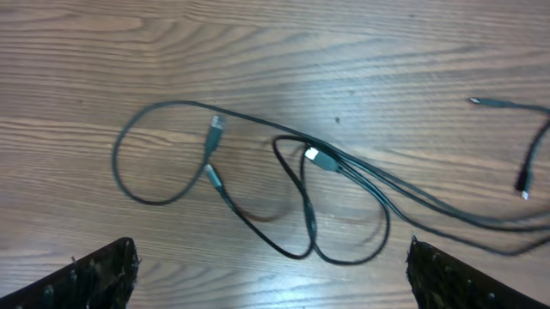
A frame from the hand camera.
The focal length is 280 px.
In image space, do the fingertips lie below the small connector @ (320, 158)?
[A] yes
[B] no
[A] yes
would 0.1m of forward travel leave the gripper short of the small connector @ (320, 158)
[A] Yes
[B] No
[A] Yes
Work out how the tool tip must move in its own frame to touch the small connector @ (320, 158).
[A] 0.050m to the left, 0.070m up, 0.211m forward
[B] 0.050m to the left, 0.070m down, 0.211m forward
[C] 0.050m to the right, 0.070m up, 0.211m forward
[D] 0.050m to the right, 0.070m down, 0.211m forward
[D] 0.050m to the right, 0.070m down, 0.211m forward
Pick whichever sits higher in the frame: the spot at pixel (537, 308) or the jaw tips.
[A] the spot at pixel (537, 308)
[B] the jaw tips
[B] the jaw tips
